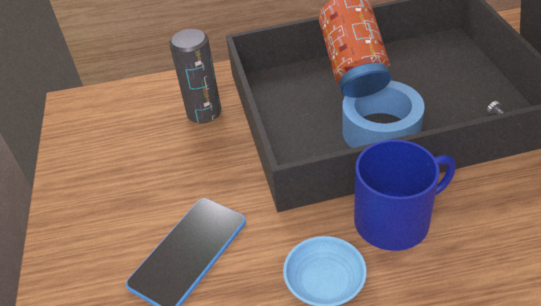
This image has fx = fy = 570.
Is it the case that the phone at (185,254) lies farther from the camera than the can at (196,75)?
Nope
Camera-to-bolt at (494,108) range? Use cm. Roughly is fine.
79 cm
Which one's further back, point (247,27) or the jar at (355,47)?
Point (247,27)
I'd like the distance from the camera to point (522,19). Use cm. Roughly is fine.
86 cm
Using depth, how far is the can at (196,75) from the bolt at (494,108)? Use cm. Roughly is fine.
42 cm
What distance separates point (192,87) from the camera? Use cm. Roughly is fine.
79 cm
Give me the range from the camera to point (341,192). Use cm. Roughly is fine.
72 cm
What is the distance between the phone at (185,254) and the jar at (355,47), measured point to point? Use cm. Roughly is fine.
33 cm
